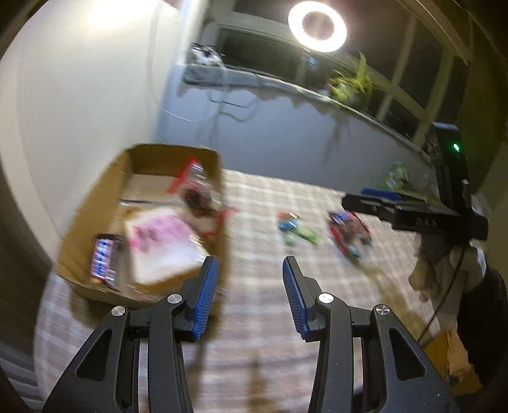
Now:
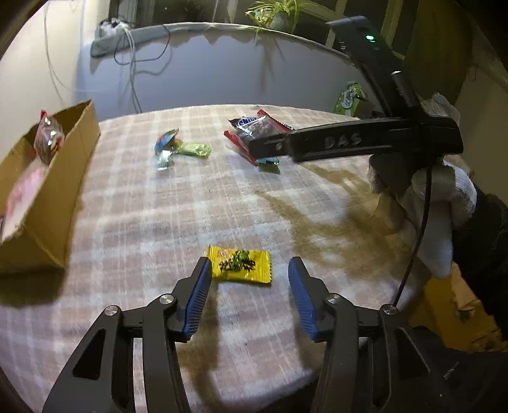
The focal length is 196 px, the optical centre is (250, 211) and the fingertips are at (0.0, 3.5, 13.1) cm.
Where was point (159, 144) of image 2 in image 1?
[286, 225]
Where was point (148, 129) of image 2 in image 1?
[264, 199]
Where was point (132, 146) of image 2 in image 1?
[256, 214]
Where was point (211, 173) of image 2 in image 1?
[321, 258]
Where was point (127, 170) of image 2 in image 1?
[260, 240]
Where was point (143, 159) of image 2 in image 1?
[270, 231]
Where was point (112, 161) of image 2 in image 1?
[241, 224]
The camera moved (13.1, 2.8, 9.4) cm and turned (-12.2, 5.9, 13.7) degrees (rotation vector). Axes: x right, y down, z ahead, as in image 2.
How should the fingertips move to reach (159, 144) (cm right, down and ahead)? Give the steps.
Same point in image 1: (286, 225)
Lens distortion: too large to triangulate
Depth ≈ 20.9 cm
Right of the camera ≈ -11.0 cm
Down from the camera ≈ -8.0 cm
From the fingertips = (right, down, depth) − fingertips = (-11.0, -8.0, 20.9) − (0.0, 3.5, 13.1) = (-11.0, -11.5, 7.8) cm
Between the fingers? no
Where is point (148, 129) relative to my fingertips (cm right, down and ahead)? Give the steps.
Same point in image 1: (264, 199)
Lens distortion: too large to triangulate
Depth ≈ 25.3 cm
Right of the camera ≈ -15.7 cm
Down from the camera ≈ -12.5 cm
From the fingertips = (right, down, depth) − fingertips = (-15.7, -12.5, 25.3) − (0.0, 3.5, 13.1) = (-15.7, -16.0, 12.2) cm
Between the fingers? no
